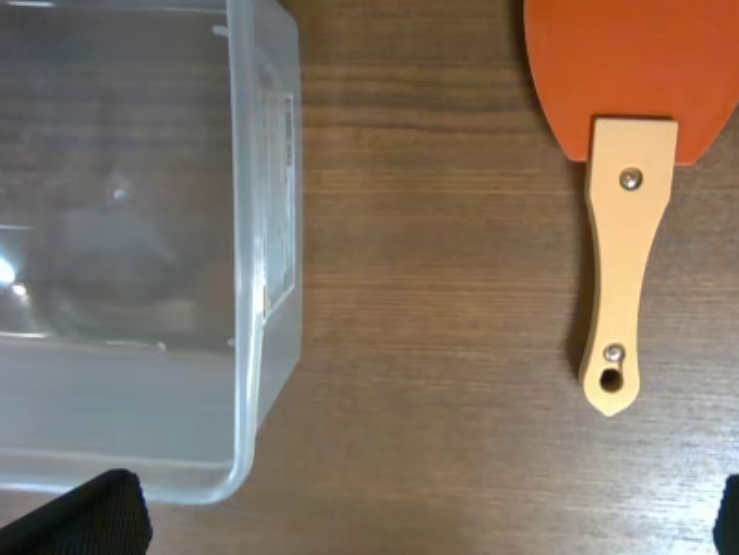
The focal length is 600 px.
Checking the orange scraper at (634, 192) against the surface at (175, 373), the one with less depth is the orange scraper at (634, 192).
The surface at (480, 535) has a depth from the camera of 29.6 cm.
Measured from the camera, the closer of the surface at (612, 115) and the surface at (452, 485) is the surface at (612, 115).
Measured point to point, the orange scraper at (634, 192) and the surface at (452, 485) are 16.5 cm apart.
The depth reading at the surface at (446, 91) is 27.0 cm.
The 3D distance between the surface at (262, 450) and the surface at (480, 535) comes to 11.9 cm.
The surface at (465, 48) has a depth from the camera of 26.6 cm.
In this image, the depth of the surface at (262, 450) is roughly 31.2 cm.
